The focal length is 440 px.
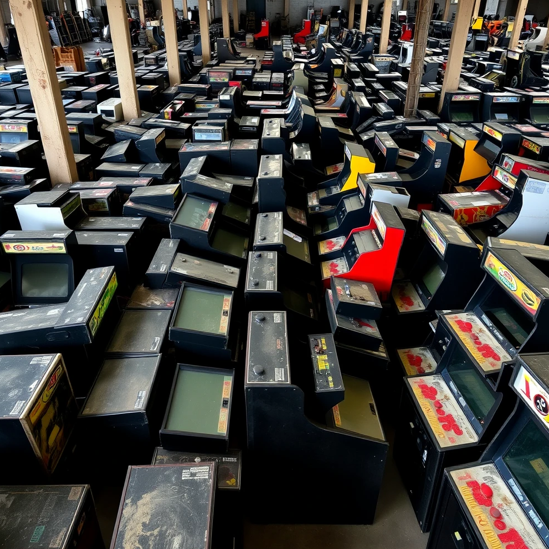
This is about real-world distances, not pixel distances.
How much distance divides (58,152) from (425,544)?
17.5ft

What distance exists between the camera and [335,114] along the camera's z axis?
8506 mm

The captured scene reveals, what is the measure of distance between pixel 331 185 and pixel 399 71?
7.58m

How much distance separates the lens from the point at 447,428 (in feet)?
8.32

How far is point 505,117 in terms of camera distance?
7197mm

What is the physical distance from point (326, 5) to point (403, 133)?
24.6m

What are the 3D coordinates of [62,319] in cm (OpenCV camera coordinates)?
(-138, 30, 284)

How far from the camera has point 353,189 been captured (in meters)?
4.91

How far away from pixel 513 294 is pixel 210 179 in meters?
3.25

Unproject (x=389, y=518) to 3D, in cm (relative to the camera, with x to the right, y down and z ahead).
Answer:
(76, 162, 289)

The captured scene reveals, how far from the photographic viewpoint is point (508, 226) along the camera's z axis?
12.9 feet

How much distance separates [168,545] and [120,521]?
25cm

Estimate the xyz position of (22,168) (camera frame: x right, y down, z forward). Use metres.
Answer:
(-2.90, -1.22, 5.00)

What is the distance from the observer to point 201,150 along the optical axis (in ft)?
17.6

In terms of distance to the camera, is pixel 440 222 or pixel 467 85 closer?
pixel 440 222

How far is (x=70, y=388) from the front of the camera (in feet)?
8.96

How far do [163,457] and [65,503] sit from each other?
1.72 feet

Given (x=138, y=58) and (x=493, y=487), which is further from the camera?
(x=138, y=58)

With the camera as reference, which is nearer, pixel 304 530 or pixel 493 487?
pixel 493 487

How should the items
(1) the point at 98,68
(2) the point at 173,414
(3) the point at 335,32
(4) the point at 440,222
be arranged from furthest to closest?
(3) the point at 335,32, (1) the point at 98,68, (4) the point at 440,222, (2) the point at 173,414

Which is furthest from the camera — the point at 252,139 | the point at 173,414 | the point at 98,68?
the point at 98,68

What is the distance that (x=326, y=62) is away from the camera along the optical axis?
42.3ft

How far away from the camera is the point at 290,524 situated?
2846 mm
